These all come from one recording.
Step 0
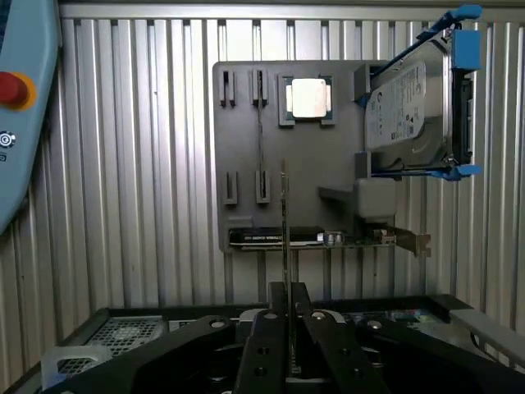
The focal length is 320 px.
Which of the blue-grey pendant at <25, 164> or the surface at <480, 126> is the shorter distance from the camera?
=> The blue-grey pendant at <25, 164>
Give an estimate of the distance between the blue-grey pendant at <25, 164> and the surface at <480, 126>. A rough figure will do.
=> 52 centimetres
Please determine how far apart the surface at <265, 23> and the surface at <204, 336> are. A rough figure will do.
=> 37 centimetres
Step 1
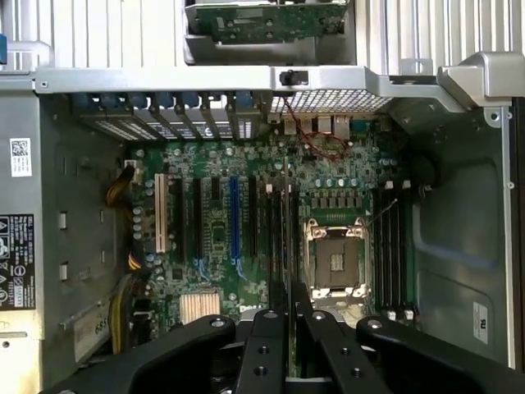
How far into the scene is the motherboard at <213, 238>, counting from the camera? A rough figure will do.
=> 37 centimetres
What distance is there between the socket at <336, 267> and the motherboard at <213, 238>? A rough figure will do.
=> 14 centimetres
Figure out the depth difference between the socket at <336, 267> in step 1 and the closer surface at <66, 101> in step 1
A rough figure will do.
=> 13 centimetres
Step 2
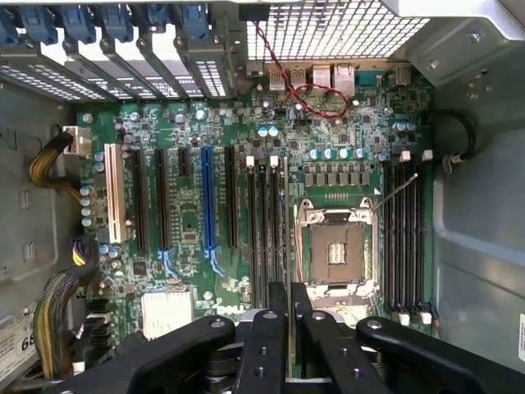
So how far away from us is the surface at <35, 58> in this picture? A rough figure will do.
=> 18 centimetres
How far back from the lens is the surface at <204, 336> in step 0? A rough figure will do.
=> 10 centimetres
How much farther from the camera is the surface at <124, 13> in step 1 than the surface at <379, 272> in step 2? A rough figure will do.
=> 8 centimetres
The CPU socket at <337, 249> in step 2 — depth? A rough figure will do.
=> 30 centimetres
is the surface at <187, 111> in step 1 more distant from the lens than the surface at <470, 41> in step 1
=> Nope
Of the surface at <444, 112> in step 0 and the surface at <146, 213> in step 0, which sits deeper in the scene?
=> The surface at <146, 213> in step 0
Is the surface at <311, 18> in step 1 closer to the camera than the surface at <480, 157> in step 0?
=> Yep
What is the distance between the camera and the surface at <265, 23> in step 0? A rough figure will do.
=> 37 centimetres
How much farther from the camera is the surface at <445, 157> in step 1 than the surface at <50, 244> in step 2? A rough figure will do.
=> 6 centimetres
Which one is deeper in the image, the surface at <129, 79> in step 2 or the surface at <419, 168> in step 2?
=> The surface at <419, 168> in step 2
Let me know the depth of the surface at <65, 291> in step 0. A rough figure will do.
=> 37 centimetres
